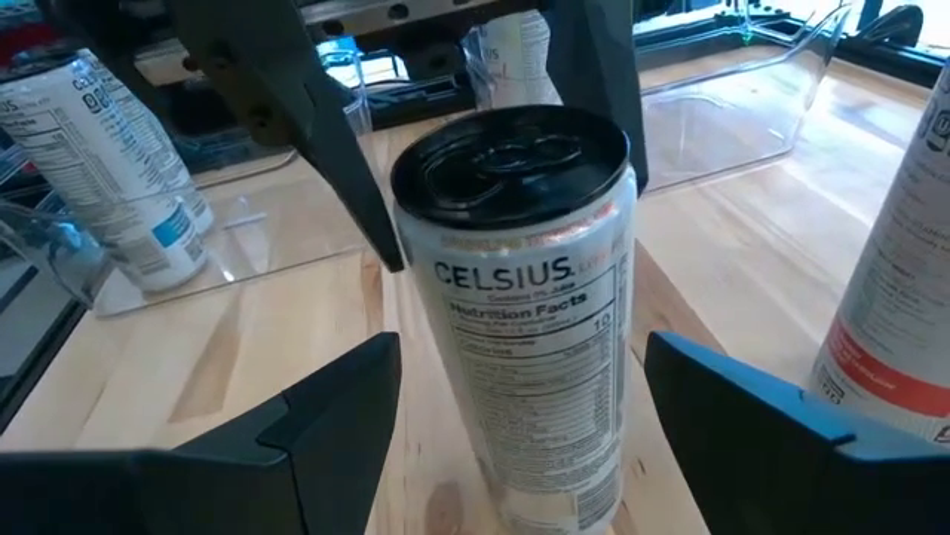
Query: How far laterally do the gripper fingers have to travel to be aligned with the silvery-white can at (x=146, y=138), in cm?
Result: left: 25.7 cm
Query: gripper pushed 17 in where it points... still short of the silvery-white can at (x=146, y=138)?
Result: no
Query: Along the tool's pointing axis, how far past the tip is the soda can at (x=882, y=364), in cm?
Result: 5.6 cm
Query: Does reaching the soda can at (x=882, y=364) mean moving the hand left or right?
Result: right
